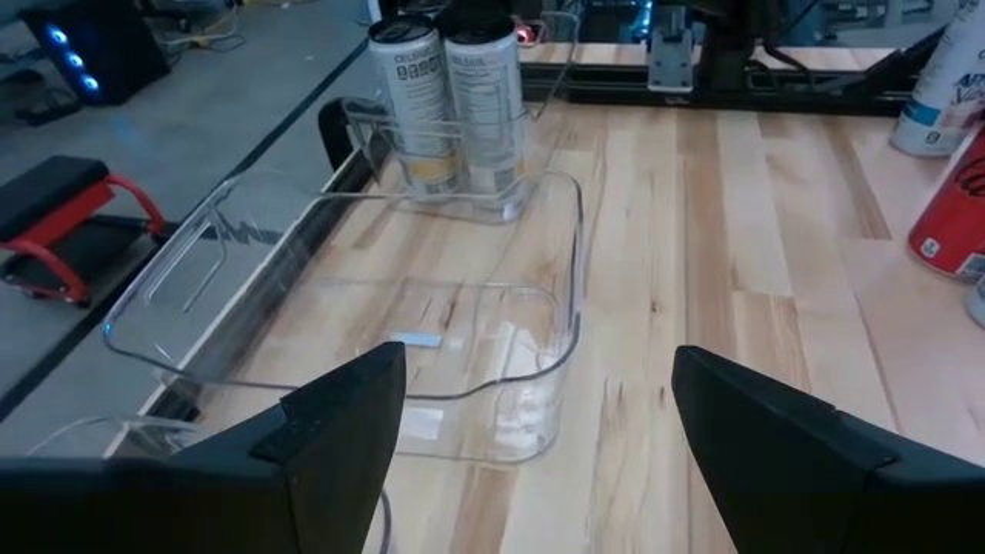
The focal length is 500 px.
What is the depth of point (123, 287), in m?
1.715
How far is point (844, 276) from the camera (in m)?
0.388
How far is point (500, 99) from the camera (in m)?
0.397
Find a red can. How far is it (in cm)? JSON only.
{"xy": [948, 230], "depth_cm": 35.9}
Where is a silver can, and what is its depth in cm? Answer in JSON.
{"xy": [480, 37], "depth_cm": 37.6}
